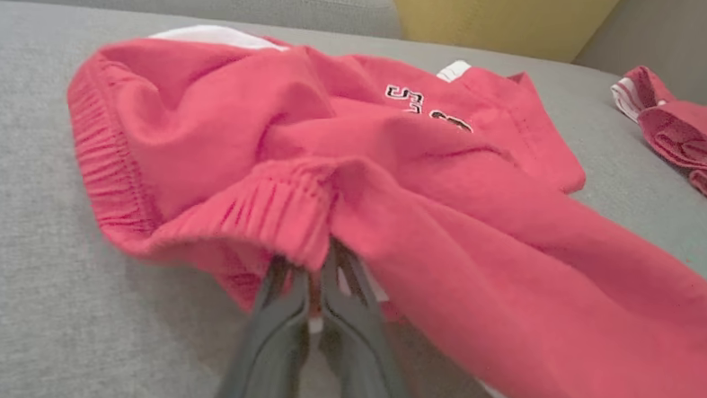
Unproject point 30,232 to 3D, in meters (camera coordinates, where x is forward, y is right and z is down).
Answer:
(0.140, -0.111, 0.011)

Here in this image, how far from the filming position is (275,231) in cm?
8.9

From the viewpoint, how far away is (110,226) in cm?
12.9

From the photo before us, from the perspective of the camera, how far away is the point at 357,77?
0.641ft

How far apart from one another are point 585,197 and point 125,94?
26.6 cm

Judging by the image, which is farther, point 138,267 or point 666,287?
point 666,287

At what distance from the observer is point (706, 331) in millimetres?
182

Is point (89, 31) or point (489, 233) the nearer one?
point (489, 233)

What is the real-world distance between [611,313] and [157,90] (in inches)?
7.42

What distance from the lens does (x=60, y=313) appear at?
0.127 metres

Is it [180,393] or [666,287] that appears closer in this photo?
[180,393]

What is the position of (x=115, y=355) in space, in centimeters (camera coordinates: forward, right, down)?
(12.5, -7.2, 4.7)

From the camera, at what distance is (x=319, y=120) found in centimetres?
14.2

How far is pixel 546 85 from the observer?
0.422 metres

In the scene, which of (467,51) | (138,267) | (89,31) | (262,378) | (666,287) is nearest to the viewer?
(262,378)

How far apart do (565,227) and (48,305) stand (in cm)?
18.7

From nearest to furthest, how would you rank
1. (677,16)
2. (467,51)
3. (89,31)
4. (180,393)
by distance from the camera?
(180,393) → (89,31) → (467,51) → (677,16)

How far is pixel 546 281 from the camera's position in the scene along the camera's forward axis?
164mm

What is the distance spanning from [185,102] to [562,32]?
702mm

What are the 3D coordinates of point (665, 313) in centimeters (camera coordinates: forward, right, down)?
(18.5, 12.5, 4.6)

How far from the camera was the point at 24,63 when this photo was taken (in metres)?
0.203

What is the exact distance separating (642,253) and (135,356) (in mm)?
192

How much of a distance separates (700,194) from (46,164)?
44.4 centimetres
